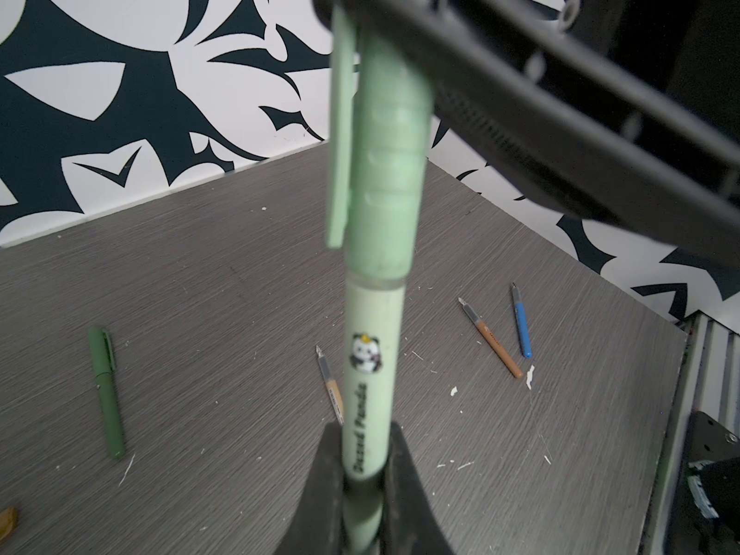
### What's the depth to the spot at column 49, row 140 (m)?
approximately 0.379 m

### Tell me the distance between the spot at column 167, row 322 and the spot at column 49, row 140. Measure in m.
approximately 0.275 m

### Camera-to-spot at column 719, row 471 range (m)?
approximately 0.339 m

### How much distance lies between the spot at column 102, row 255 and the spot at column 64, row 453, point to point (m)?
approximately 0.231 m

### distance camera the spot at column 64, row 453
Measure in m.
approximately 0.275 m

